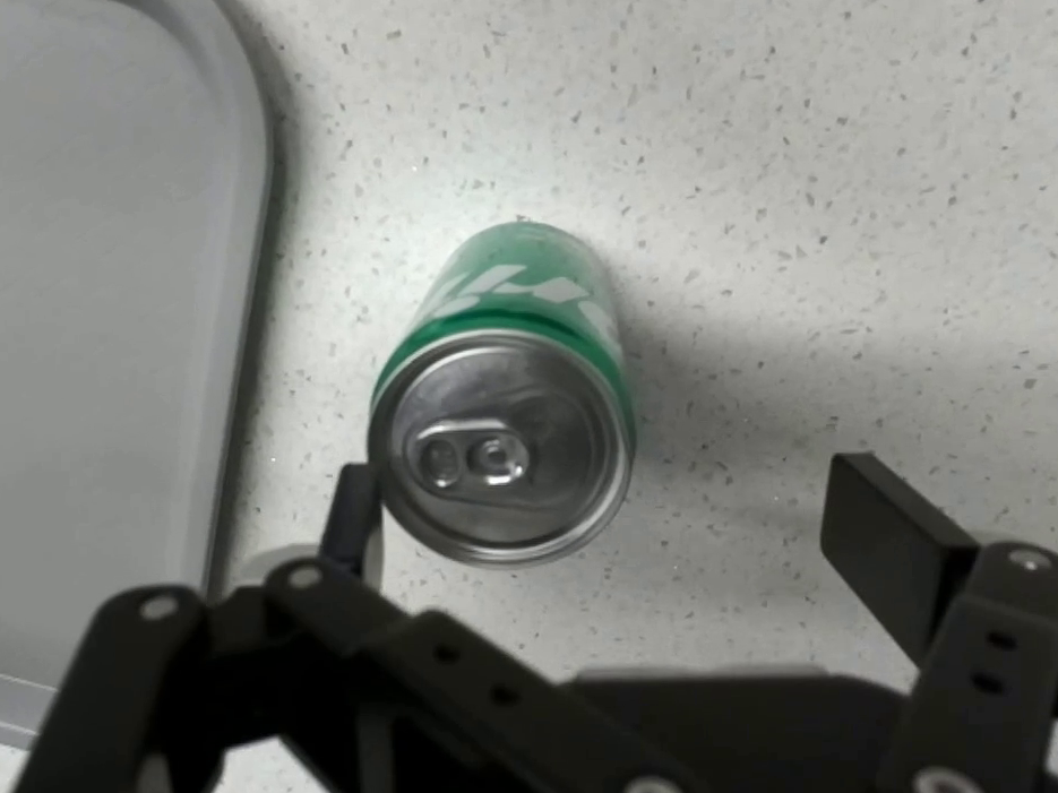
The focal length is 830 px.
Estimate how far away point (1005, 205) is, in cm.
23.7
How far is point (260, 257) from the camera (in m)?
0.267
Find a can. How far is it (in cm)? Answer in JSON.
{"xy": [504, 431], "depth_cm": 16.5}
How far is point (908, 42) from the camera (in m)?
0.225
